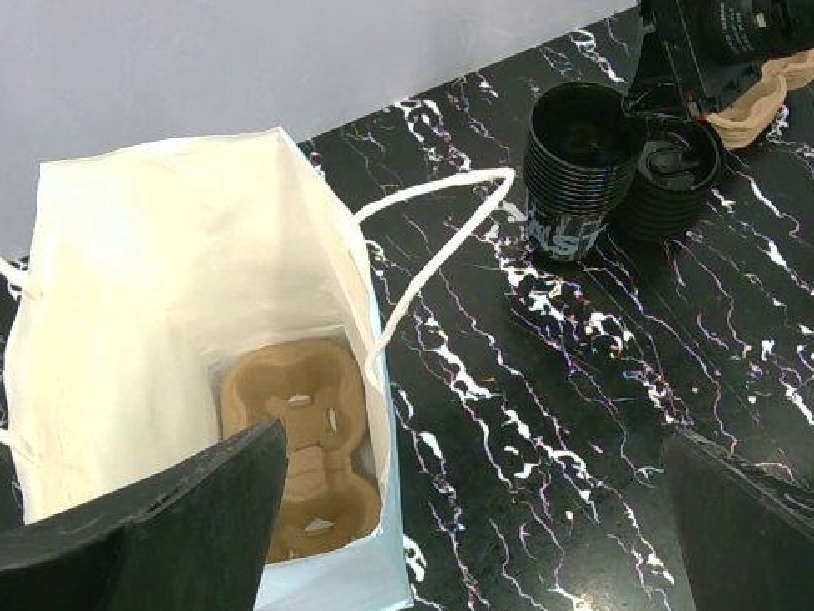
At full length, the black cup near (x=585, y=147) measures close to 147 millimeters.
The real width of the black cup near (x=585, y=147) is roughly 81 millimeters.
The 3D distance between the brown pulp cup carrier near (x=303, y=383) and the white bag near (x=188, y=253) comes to 170 millimeters.
